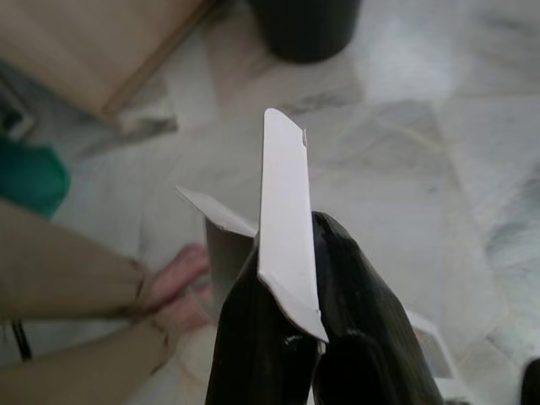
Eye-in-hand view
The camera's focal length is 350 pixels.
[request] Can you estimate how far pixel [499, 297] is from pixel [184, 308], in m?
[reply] 0.572 meters.
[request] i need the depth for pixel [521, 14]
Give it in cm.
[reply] 80.4 centimeters.
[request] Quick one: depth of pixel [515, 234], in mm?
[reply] 615 millimeters.
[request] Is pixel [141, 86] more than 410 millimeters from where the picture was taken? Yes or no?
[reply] Yes.
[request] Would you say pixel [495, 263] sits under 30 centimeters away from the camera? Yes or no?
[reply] No.
